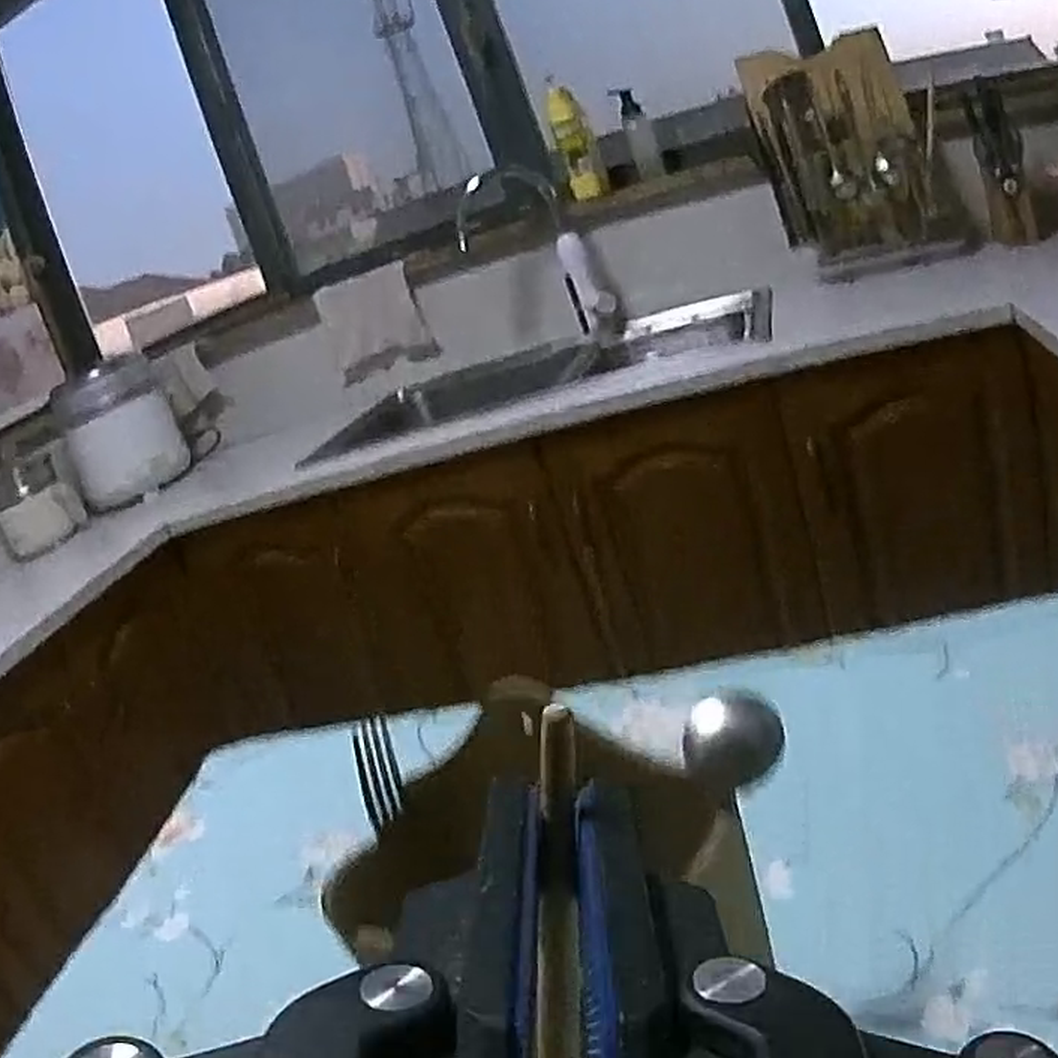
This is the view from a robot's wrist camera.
How wide must the gripper open to fit around the spoon? Give it in cm. Digits only.
Answer:
3.6
Please tell me the depth of the wooden utensil holder as seen from the camera. Give it in cm. Digits only.
Answer:
33.3
In this picture, how far from the camera is the spoon? Give it in cm. Digits only.
Answer:
31.0
